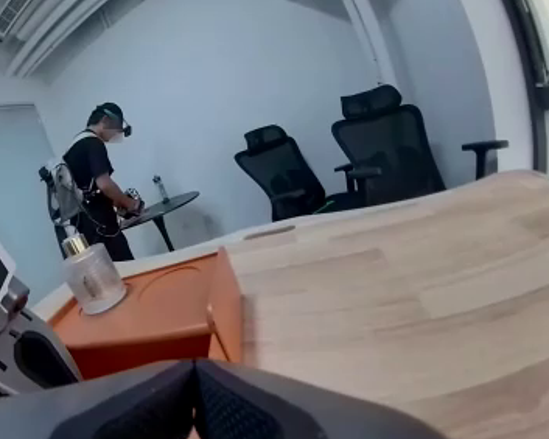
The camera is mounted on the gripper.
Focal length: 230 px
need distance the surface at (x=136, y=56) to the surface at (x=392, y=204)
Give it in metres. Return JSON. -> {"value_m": 2.42}
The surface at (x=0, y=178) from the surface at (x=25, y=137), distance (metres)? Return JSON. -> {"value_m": 0.55}
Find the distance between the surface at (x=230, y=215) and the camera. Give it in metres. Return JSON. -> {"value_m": 2.22}
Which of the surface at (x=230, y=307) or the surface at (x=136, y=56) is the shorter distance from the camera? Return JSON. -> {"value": "surface at (x=230, y=307)"}
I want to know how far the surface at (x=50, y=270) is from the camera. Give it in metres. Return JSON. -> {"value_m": 1.50}
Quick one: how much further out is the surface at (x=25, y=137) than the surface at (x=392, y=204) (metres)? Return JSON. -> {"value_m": 0.91}
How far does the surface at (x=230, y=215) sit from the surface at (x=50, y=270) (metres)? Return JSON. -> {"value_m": 1.88}
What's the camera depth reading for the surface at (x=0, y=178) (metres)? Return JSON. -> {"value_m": 1.15}
